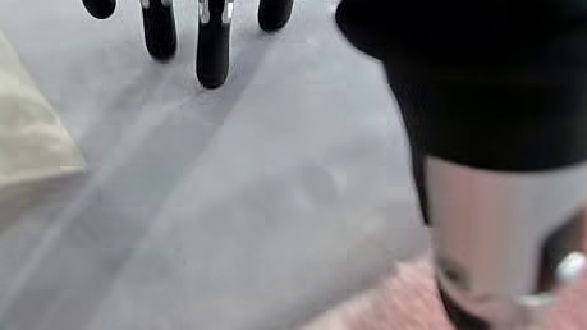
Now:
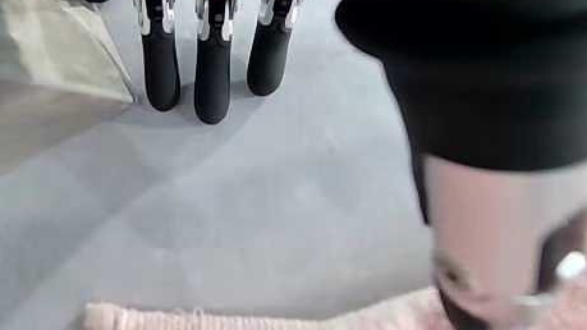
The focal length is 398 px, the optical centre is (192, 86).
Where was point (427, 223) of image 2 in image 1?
on the gripper
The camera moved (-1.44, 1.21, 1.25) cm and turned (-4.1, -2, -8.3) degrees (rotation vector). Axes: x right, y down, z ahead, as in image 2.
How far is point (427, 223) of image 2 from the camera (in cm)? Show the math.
Same point in image 1: it moves with the camera, so can't triangulate
Depth ~ 8.4 cm
